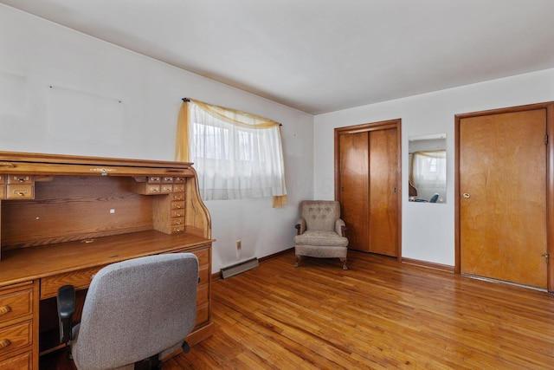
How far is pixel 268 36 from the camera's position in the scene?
2.07 metres

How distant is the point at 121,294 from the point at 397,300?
2525 millimetres

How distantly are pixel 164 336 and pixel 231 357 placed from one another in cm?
76

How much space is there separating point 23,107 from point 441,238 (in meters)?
4.53

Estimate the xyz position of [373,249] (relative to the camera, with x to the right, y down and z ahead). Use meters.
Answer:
(1.58, 1.06, 4.11)

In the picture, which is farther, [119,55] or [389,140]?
[389,140]

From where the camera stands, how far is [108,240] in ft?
6.39

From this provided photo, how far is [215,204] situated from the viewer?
3062 mm

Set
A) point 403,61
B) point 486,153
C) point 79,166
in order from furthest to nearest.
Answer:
1. point 486,153
2. point 403,61
3. point 79,166

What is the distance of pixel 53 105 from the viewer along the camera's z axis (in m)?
1.93

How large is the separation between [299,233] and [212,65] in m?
2.45

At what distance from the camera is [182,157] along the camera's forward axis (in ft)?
8.68

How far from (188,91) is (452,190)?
3.50m

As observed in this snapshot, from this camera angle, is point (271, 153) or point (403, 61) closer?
point (403, 61)

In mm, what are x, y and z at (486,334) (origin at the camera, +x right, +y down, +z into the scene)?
(1654, 1178, 1990)

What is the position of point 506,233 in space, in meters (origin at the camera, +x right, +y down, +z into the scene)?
(2.73, 0.58, 2.99)

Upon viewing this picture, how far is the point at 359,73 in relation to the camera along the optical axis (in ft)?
9.19

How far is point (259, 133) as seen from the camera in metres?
3.52

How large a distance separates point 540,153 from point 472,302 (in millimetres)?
1842

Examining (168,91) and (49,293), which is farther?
(168,91)

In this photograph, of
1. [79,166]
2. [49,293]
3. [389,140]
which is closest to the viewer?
[49,293]

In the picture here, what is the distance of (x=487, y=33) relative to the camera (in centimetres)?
204

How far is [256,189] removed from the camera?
11.4 feet
